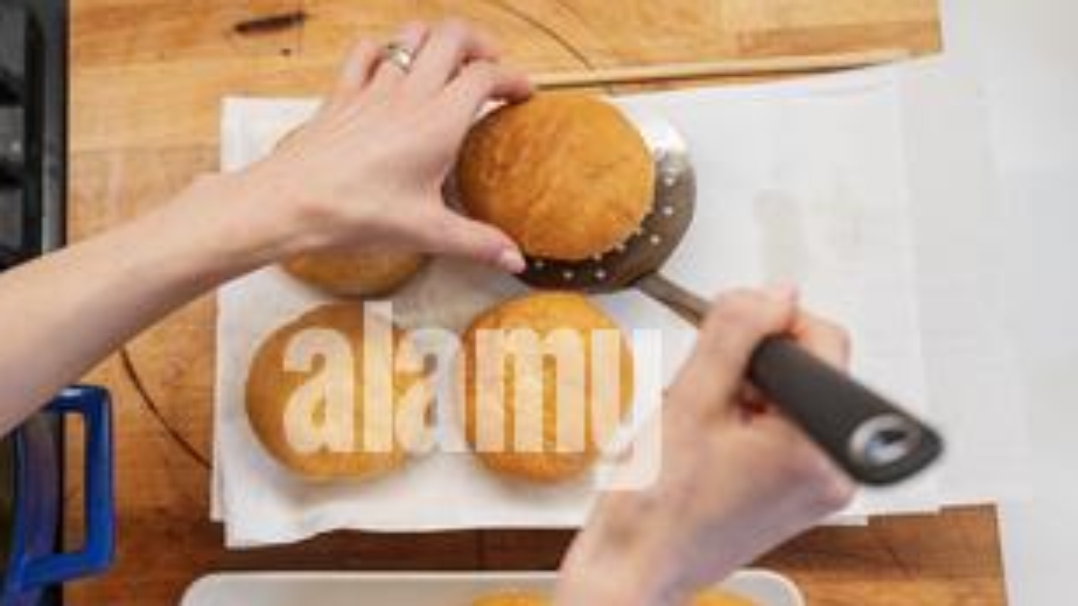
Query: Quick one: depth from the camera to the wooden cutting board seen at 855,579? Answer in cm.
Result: Looks like 92.0 centimetres.
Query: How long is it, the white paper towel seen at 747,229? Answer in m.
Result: Roughly 0.415 metres.
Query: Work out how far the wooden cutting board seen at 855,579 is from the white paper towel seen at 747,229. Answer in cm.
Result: 19.2 centimetres
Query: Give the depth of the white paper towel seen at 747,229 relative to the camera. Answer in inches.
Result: Somewhere near 37.3 inches.
